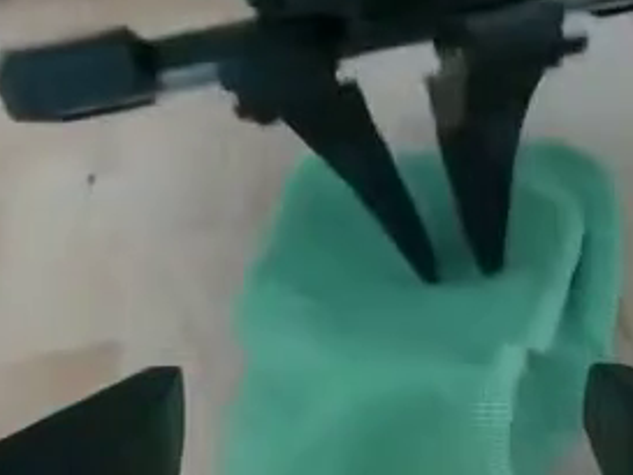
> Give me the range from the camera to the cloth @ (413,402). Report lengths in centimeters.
Roughly 20.1 cm from the viewpoint.
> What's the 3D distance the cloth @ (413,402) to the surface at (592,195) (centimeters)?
It comes to 8.5 cm.
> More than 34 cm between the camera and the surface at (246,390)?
Nope.
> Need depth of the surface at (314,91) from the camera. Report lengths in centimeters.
Roughly 19.7 cm.
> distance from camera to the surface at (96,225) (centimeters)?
Roughly 27.8 cm.
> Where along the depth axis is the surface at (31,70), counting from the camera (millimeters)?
It's roughly 183 mm from the lens.
